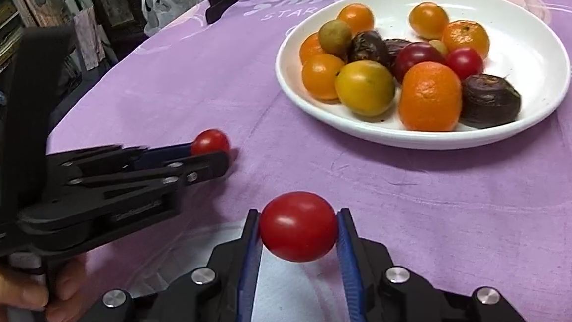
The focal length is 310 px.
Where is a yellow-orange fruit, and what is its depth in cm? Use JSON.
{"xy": [365, 87], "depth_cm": 18.9}
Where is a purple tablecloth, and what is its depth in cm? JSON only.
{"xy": [552, 239], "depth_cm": 11.5}
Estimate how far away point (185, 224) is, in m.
0.20
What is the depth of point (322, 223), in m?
0.11
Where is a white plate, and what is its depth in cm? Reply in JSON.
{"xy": [538, 55], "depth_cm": 19.5}
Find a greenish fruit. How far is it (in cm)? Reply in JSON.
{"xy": [334, 36], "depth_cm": 21.6}
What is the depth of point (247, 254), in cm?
9.1
